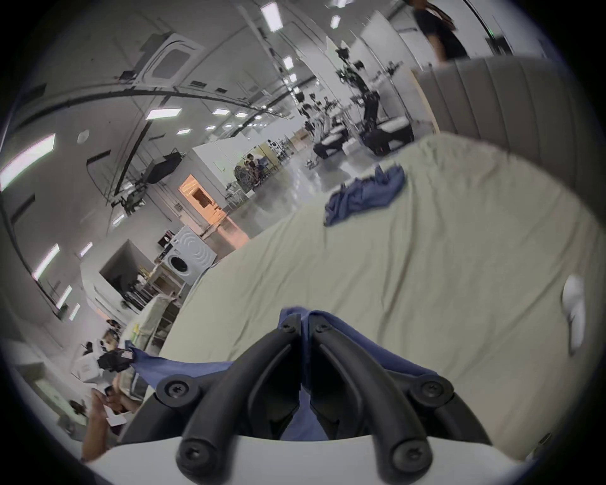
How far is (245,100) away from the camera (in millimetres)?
5822

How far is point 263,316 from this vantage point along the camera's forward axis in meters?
0.514

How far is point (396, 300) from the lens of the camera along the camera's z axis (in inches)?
12.50

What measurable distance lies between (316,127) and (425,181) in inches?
140.49

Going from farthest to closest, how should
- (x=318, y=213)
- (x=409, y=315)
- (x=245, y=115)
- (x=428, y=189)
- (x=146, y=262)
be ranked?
1. (x=245, y=115)
2. (x=146, y=262)
3. (x=318, y=213)
4. (x=428, y=189)
5. (x=409, y=315)

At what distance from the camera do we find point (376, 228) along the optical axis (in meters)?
0.501

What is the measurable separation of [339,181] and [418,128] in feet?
5.339

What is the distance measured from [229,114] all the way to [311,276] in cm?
832.2

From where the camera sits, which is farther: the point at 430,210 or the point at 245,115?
the point at 245,115

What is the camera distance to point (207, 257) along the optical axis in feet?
9.509

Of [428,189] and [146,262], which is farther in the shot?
[146,262]

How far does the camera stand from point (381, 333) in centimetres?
28.8

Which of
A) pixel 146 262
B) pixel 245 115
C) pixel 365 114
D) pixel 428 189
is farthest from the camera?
pixel 245 115

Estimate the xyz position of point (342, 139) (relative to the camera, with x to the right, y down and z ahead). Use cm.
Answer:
(82.8, -217.3, 332.0)

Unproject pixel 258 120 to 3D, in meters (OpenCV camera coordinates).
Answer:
(-1.871, -5.161, 6.280)

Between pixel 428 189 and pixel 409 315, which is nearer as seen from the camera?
pixel 409 315

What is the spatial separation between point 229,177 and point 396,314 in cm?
774.1

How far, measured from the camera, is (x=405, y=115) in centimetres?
234.1

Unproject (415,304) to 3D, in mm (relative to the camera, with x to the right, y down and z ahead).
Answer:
(213, 117, 285)

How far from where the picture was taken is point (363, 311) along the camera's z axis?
34.6 centimetres

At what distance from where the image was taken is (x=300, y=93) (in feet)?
9.581

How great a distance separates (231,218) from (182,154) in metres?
4.156

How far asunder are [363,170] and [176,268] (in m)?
3.321
